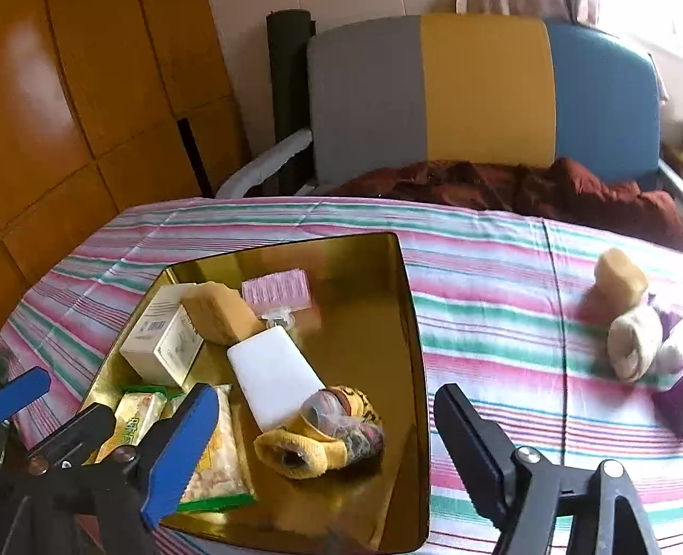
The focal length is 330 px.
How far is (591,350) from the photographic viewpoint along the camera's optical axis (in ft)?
0.768

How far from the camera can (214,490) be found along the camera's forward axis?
0.173m

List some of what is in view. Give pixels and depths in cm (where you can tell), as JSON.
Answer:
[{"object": "pale sock ball", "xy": [636, 345]}, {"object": "pink blister pack", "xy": [279, 288], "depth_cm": 32.3}, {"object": "brown cloth", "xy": [547, 189], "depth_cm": 62.0}]

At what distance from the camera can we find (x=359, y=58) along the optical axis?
844 mm

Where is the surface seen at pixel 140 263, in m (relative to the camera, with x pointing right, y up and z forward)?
(-0.348, 0.029, 0.498)

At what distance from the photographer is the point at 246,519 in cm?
17.5

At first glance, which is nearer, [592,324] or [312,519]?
[312,519]

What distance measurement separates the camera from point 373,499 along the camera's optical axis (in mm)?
181

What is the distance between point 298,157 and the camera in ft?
3.509

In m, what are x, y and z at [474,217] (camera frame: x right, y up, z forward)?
(0.184, 0.084, 0.428)

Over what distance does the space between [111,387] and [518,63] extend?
107.4 cm

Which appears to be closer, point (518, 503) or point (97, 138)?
point (518, 503)

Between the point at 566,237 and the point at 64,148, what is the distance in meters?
1.176

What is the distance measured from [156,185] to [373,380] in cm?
109.3

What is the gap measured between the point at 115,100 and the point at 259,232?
845 mm

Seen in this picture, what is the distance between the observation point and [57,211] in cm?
66.1

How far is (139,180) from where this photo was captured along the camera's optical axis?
0.934 m

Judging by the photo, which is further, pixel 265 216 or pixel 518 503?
pixel 265 216
